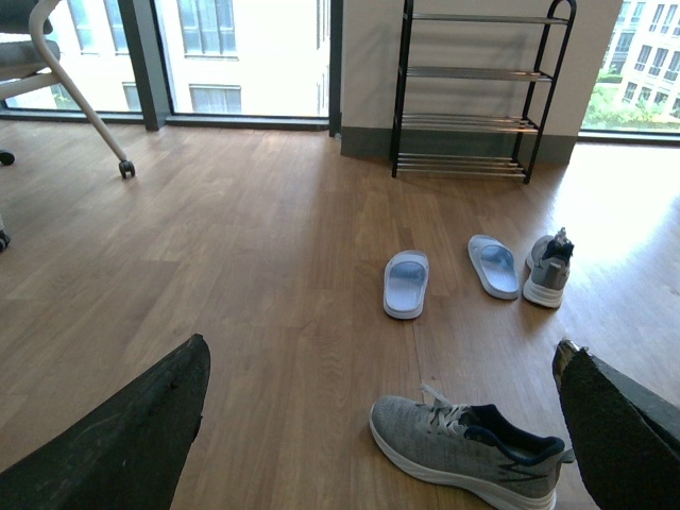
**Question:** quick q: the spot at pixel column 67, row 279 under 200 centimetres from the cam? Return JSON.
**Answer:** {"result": true}

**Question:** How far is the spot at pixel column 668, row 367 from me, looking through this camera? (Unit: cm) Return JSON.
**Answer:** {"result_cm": 76.8}

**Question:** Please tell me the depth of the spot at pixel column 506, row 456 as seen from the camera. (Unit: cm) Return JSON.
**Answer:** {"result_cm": 52.8}

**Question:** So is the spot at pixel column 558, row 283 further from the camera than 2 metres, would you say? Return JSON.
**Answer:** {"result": false}

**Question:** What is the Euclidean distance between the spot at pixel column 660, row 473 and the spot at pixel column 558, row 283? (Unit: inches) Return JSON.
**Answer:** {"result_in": 37.0}

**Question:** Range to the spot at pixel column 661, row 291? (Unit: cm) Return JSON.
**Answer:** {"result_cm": 95.8}

